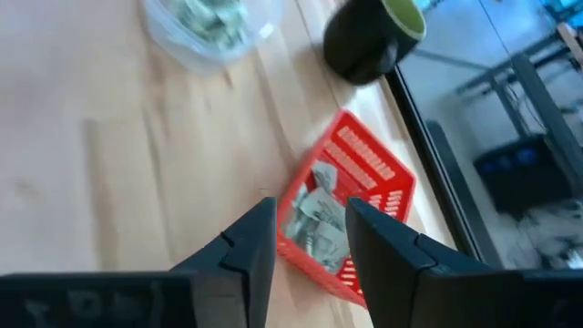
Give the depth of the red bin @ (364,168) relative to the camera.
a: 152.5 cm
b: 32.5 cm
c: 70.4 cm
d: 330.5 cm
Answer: b
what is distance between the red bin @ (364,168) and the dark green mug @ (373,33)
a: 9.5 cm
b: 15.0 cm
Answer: b
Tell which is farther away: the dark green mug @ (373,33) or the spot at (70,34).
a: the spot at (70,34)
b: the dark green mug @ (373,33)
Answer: b
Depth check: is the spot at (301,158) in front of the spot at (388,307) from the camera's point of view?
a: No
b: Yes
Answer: a
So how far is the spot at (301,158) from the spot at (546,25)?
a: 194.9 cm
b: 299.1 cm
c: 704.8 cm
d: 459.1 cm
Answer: d
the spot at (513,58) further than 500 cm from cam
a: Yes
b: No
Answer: b
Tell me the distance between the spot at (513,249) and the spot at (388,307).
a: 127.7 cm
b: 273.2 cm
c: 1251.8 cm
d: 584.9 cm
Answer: b
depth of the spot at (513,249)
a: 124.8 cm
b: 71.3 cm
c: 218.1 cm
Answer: c
